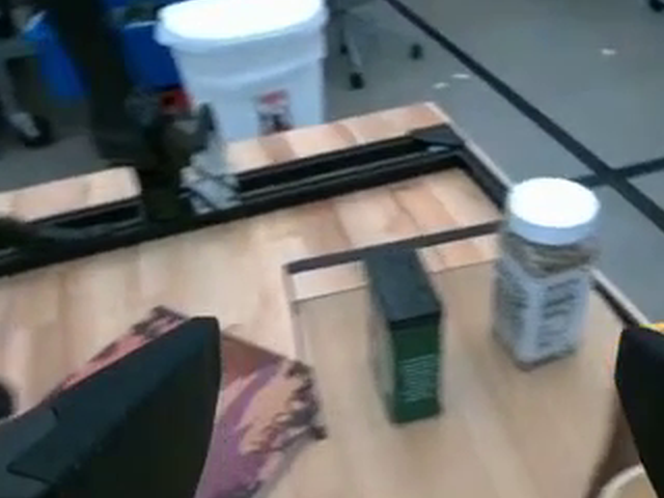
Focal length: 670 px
1. How far from the camera would you say the point at (7,123) is, in inches? Leave out the unit.
101.5
2. How far from the camera would you say the point at (266,295) is, in inches? Leave out the unit.
27.1
3. How far from the camera would you say the point at (133,310) is, in inches? Leave out the unit.
27.1
4. How far from the camera would you say the point at (233,75) is, in inches? Leave out the unit.
69.4
5. How far from the camera would you say the point at (150,108) is, in inches? Leave out the unit.
27.2
6. How far from the camera would you say the point at (507,250) is, in inches? Leave out the unit.
14.3
7. What's the range from the camera to the point at (57,252), in inches? Leave out the unit.
29.7
8. Between the point at (233,75) and the point at (507,250), how far is it, in inches? Leave out the unit.
59.6
